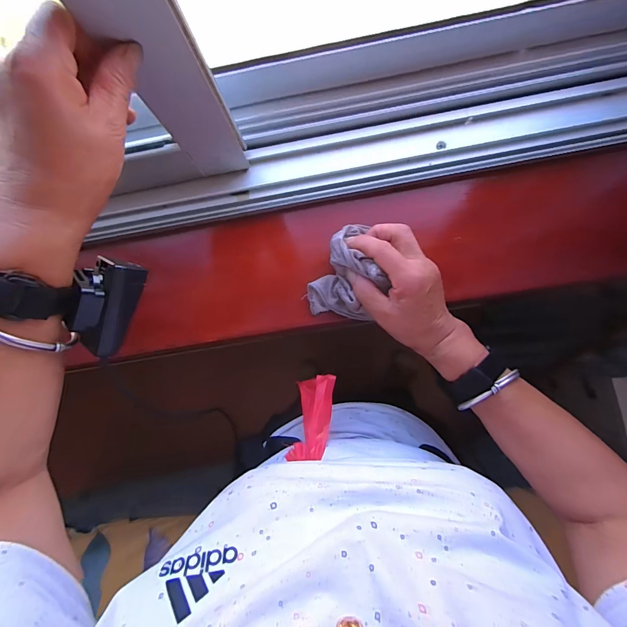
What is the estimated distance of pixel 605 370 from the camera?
838mm

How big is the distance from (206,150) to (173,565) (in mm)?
346

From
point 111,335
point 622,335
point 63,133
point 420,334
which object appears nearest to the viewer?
point 63,133

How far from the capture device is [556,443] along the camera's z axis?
289 millimetres

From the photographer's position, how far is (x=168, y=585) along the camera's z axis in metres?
0.211

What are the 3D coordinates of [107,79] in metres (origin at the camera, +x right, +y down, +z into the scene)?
(-0.124, -0.141, 0.212)

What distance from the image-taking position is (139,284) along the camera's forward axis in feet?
0.866

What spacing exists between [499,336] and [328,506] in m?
1.126

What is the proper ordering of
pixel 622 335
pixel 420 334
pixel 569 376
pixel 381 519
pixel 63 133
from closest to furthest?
pixel 63 133
pixel 381 519
pixel 420 334
pixel 622 335
pixel 569 376

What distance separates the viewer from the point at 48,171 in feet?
0.635

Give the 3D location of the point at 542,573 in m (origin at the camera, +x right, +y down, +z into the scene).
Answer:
(0.140, 0.159, 0.216)

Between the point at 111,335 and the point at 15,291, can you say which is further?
the point at 111,335

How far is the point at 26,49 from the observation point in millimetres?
176

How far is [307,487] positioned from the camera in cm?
25.3

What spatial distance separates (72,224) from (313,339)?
1.061 metres

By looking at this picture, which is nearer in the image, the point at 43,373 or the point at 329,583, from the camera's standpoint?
the point at 329,583

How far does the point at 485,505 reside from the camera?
0.792 ft

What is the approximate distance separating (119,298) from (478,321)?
47.51 inches

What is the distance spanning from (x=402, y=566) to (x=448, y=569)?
28 mm

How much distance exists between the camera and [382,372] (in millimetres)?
1377

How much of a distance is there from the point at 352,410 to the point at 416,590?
0.256m

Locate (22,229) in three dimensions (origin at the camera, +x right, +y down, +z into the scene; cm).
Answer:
(-16.9, -4.9, 20.4)

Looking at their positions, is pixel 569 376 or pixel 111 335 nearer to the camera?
pixel 111 335
